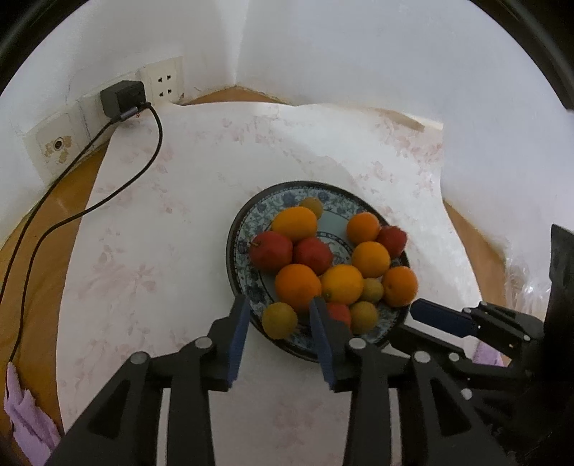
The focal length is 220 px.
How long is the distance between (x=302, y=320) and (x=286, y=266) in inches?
1.79

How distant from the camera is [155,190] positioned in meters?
0.20

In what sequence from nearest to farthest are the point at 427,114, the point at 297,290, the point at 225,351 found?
the point at 225,351 → the point at 297,290 → the point at 427,114

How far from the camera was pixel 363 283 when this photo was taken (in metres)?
0.17

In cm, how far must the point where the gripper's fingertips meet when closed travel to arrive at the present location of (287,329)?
1.9

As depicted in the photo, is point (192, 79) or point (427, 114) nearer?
point (427, 114)

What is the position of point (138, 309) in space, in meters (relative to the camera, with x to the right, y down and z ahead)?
(-0.109, 0.050, 0.140)

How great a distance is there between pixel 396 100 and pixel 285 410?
428mm

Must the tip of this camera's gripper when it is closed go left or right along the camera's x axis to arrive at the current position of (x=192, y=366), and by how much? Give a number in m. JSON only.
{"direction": "left", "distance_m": 0.030}

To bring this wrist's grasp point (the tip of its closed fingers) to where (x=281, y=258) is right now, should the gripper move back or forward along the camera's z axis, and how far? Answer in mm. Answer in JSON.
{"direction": "forward", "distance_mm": 25}

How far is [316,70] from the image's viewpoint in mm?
298

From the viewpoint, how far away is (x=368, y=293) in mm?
164

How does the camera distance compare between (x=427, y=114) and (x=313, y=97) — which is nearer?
(x=427, y=114)

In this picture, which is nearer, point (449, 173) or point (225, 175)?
point (225, 175)

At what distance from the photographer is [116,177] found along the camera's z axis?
7.45 inches

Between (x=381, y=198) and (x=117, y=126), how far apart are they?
0.38 metres

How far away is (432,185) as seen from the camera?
1.040 feet

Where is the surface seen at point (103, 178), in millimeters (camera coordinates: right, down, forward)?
(-197, -75, 182)

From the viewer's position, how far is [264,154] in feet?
0.86

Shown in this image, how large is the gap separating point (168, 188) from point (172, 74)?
22.4 cm

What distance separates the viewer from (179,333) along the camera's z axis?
5.51 inches

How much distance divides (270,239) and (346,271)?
0.202 ft

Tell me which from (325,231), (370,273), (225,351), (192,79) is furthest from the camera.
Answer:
(192,79)

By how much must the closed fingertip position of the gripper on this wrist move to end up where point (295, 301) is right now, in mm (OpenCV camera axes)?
(11, 3, 11)

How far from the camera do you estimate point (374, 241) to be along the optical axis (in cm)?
19.5

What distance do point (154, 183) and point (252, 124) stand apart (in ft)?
0.53

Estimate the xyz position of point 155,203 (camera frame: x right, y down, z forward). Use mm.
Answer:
(-123, -42, 192)
